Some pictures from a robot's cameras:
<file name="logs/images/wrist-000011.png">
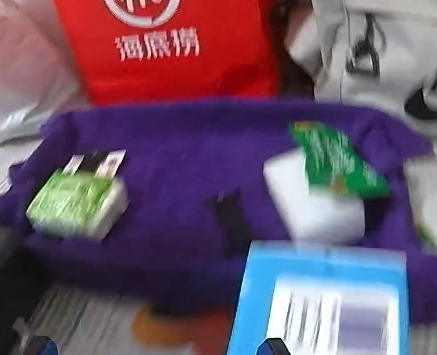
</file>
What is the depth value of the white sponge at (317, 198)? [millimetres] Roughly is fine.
roughly 267mm
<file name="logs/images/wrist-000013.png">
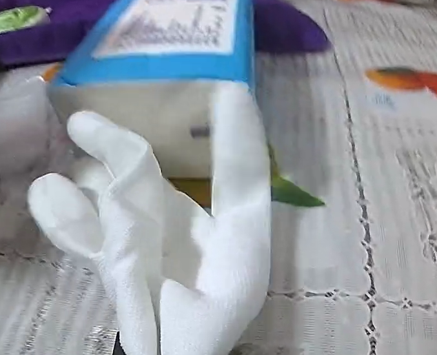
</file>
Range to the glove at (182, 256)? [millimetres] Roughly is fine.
roughly 114mm
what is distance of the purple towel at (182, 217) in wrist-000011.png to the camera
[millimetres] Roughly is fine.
roughly 317mm
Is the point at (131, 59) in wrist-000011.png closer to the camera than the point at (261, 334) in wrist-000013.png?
no
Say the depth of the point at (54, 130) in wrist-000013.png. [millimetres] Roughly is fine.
roughly 233mm
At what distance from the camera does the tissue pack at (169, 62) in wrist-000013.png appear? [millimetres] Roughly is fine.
roughly 163mm
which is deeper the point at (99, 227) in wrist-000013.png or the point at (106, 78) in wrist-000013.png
the point at (106, 78) in wrist-000013.png
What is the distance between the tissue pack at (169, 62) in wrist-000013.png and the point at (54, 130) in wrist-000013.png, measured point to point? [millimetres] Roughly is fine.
roughly 108mm
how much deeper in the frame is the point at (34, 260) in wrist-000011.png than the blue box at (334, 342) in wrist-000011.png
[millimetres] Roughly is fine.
roughly 96mm
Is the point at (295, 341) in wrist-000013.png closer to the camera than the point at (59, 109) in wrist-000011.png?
yes
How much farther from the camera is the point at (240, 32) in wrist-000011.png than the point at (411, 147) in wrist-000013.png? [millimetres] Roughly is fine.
171mm
